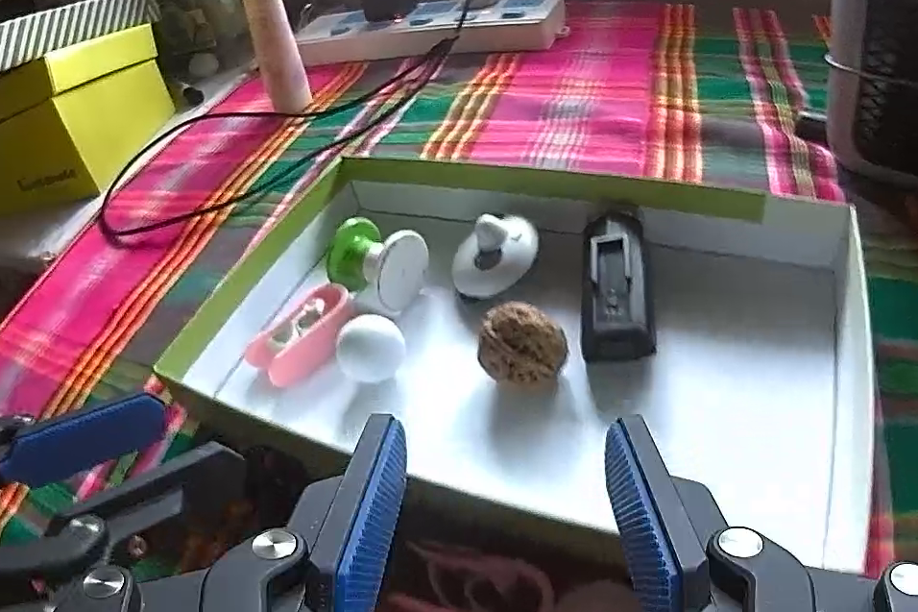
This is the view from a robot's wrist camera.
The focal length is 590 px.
Please report the distance between the lens and the walnut. I need it in inches. Answer in a sentence.
I'd say 7.7 inches.
Quick check: width of the white ball at pixel (373, 347)? I need it in inches. Tell me briefly.
Looks like 1.0 inches.
How wide must the gripper open to fit around the walnut? I need it in inches. Tell me briefly.
Probably around 1.2 inches.
Judging from the image, how far is the box at pixel (757, 394) from the walnut at pixel (522, 347)? I need it in inches. Tell me briefly.
Around 3.3 inches, point to point.
